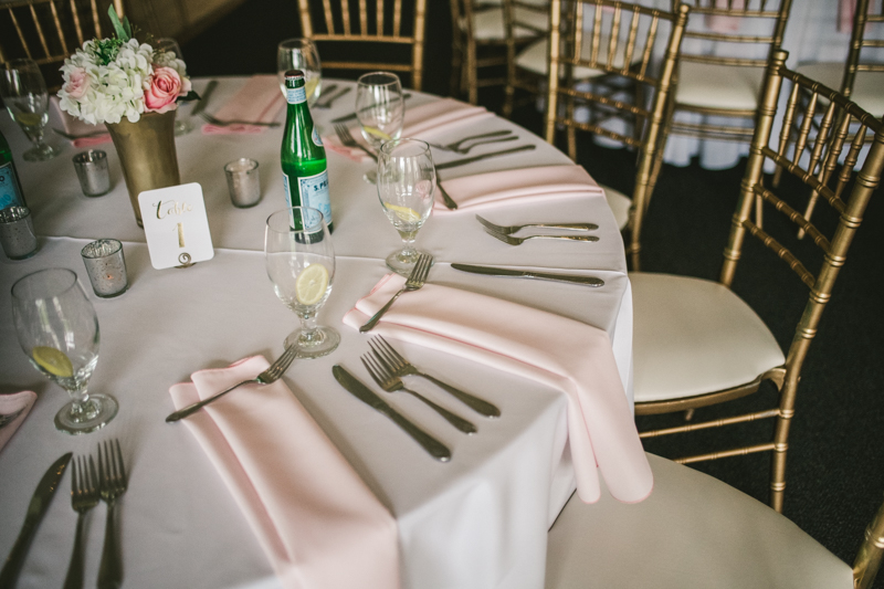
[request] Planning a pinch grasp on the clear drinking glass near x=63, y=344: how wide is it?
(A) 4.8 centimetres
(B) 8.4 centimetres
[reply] B
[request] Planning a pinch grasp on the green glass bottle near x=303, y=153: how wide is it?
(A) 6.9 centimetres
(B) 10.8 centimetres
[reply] A
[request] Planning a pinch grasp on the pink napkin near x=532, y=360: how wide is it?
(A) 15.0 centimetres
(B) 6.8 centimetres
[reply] A
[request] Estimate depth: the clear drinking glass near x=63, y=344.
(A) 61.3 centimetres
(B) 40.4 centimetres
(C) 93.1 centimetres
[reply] C
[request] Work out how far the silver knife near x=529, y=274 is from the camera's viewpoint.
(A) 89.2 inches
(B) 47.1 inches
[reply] B
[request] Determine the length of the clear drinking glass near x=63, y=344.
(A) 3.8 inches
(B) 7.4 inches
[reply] B
